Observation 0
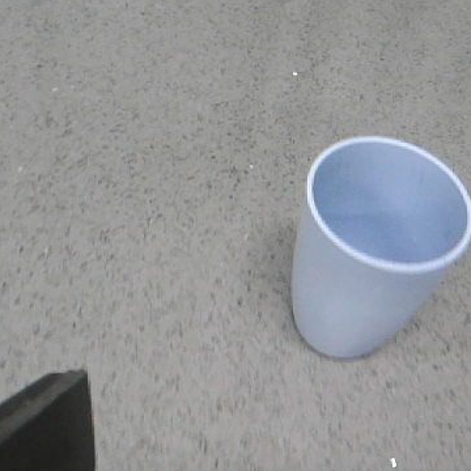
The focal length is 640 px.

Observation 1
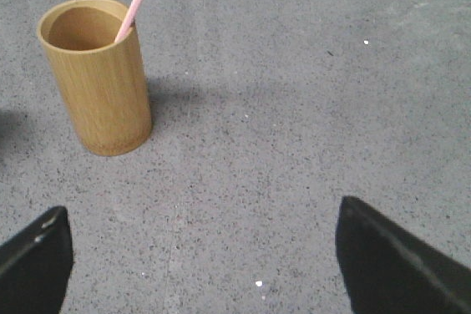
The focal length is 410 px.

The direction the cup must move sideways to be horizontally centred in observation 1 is right.
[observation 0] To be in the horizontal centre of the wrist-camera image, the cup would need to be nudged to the left.
